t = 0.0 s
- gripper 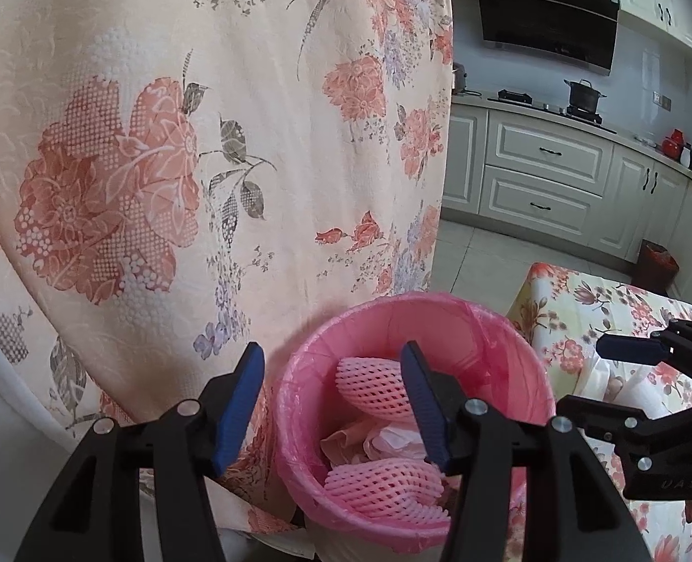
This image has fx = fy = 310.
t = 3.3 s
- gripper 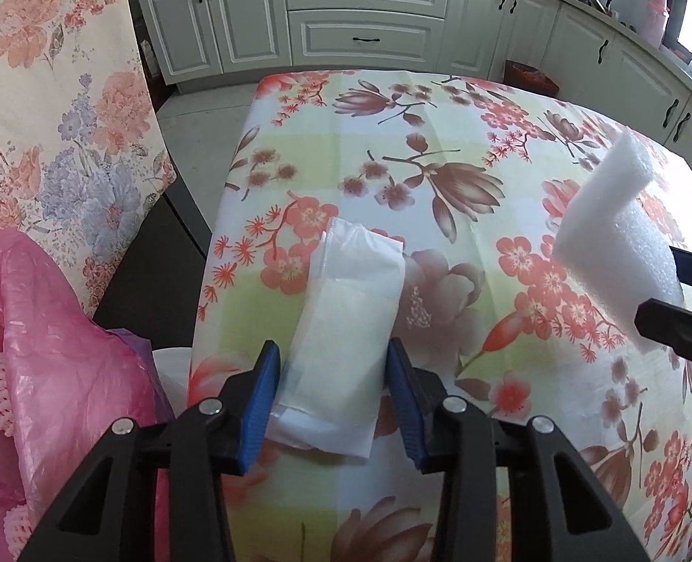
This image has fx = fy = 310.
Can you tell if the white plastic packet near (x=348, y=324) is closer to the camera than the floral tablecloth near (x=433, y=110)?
Yes.

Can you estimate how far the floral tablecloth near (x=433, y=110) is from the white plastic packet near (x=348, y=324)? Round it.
Approximately 8 in.

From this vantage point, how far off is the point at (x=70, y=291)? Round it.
Approximately 4 in.

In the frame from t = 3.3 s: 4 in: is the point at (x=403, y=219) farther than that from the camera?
Yes.

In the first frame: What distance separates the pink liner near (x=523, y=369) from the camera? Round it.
Approximately 10 in.

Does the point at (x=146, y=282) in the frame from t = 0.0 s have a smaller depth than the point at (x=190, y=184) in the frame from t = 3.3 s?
Yes.

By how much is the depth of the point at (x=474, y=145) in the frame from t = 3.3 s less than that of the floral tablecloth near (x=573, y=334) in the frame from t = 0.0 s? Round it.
5 in.

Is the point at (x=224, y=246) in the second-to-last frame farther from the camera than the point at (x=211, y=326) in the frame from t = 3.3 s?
Yes.

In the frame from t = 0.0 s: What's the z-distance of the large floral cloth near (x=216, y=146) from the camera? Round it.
Approximately 6 in.

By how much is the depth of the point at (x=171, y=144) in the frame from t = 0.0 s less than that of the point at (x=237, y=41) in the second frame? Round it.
39 in.

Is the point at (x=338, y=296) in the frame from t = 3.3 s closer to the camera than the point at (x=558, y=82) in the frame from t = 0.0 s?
Yes.

